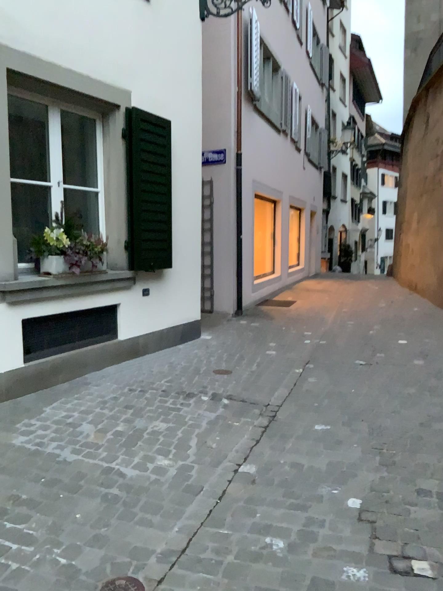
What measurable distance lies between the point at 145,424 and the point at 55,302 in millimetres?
1382

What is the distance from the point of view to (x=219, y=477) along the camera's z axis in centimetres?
261

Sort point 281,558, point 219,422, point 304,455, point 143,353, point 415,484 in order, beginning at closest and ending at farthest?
point 281,558, point 415,484, point 304,455, point 219,422, point 143,353

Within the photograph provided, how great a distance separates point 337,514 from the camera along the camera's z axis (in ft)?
7.35

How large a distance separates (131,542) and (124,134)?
3.58 m

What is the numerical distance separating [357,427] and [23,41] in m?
3.57

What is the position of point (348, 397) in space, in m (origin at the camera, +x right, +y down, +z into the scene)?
(0.97, 0.82, 3.74)

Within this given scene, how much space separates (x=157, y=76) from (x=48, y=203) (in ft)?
6.06

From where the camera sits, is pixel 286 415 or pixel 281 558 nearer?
pixel 281 558

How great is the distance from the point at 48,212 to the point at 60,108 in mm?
912

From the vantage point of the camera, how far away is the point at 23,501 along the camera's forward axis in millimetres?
2314

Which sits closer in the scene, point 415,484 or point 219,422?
point 415,484

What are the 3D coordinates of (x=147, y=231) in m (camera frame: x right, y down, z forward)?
(-0.72, -0.57, 4.85)

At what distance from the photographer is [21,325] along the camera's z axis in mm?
3725

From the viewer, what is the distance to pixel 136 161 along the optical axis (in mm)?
4660

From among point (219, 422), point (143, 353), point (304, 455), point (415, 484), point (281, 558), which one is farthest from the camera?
point (143, 353)

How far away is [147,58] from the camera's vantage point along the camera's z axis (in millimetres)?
4758

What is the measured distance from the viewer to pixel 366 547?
79.3 inches

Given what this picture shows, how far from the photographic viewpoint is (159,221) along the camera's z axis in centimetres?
499

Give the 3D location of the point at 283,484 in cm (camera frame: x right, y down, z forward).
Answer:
(33, 101, 253)

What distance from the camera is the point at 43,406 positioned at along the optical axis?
11.2 ft

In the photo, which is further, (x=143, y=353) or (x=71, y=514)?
(x=143, y=353)

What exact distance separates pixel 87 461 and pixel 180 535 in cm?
81
